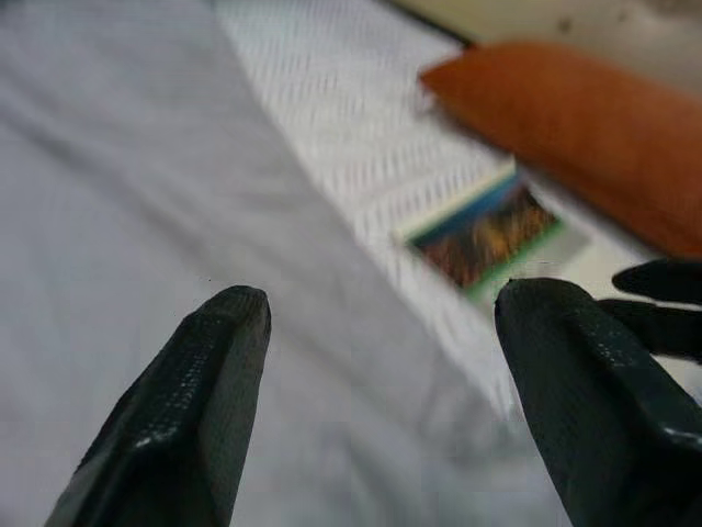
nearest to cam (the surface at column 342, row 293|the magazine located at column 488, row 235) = the surface at column 342, row 293
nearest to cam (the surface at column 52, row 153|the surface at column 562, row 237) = the surface at column 52, row 153
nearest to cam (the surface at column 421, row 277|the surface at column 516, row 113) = the surface at column 421, row 277
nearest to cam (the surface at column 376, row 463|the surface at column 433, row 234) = the surface at column 376, row 463
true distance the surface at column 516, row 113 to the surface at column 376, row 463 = 44.9 cm
